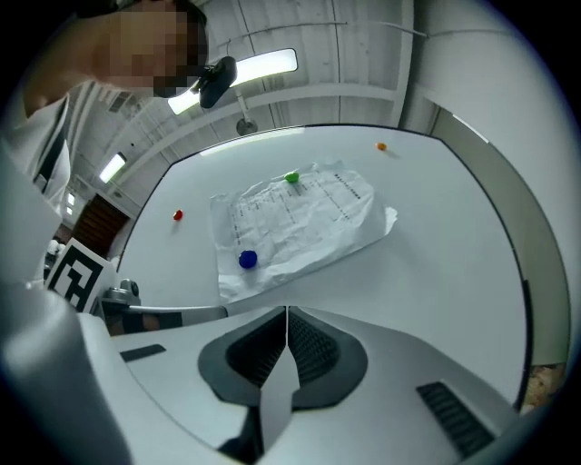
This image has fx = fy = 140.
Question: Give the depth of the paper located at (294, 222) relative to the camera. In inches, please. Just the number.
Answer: 9

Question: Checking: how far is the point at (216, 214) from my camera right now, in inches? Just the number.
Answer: 11

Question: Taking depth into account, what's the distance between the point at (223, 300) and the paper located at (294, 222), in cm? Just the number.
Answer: 16

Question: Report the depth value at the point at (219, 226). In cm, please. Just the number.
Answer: 25

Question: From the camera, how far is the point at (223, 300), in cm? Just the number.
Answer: 18

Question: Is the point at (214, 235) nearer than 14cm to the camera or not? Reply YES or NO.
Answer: NO

